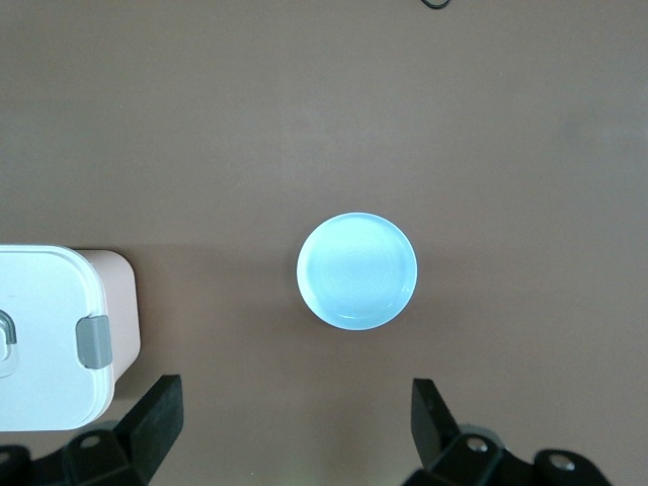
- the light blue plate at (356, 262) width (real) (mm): 181
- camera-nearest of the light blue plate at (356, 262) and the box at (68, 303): box
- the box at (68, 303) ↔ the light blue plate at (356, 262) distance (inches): 15.3
